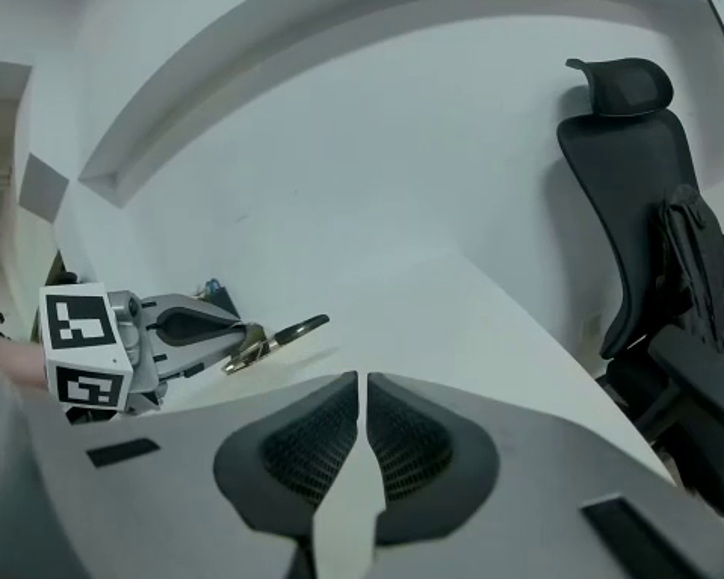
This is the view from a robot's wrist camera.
From the viewpoint of this shot, is the spot at (200,291) under 20 inches away?
Nope.
I'd like the distance from the camera to the spot at (485,203). A rough figure will do. Tell me briefly.
The camera is 22 inches from the spot at (485,203).
Tell me the distance from the viewpoint to the spot at (183,357). A rough figure will do. Tell me briefly.
7 inches or so.
What is the depth value of the spot at (245,139)? A rough figure will do. Tell me briefly.
About 22 inches from the camera.
Identify whichever of the spot at (225,135) and the spot at (177,333) lies farther from the camera. Tell me briefly.
The spot at (225,135) is further away.
From where this photo was taken, how far away is the spot at (339,309)? A rough figure will do. Tell me briefly.
21 inches from the camera.
Estimate how far the spot at (200,291) lies from the spot at (339,309) in the physical scene. A rough figure will do. Tell me briefly.
Around 24 inches.
Measure how far the spot at (183,357) and the spot at (177,333) are from each other. A rough figure will do. Tell me briefly.
About 2 inches apart.
